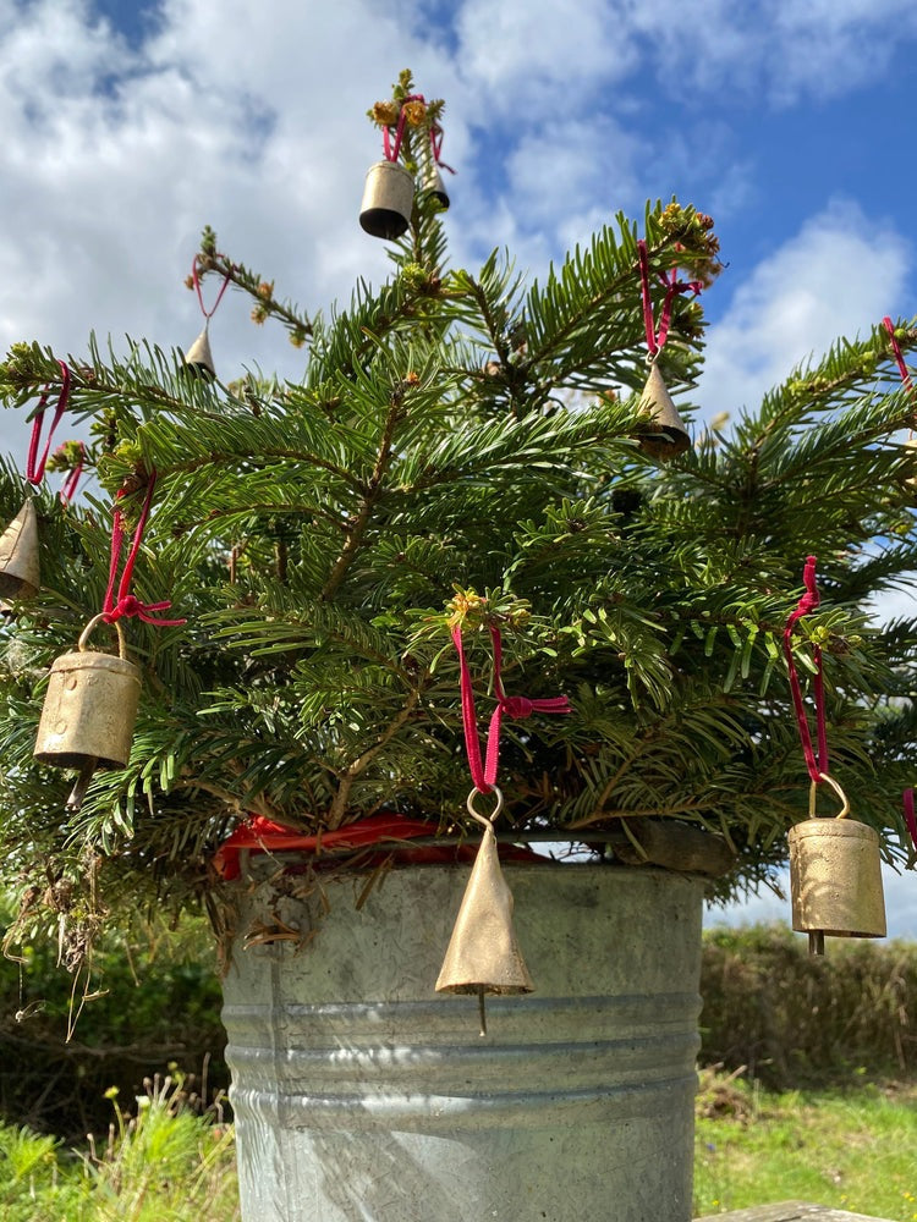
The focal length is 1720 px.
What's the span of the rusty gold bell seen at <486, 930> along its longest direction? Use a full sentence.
The overall length of the rusty gold bell seen at <486, 930> works out to 0.090 m.
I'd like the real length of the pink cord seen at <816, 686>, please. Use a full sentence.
A ruler laid along the pink cord seen at <816, 686> would read about 0.089 m.
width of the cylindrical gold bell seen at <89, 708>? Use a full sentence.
Width-wise, the cylindrical gold bell seen at <89, 708> comes in at 0.036 m.
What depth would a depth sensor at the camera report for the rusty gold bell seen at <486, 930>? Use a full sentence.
The rusty gold bell seen at <486, 930> is at a depth of 0.633 m.
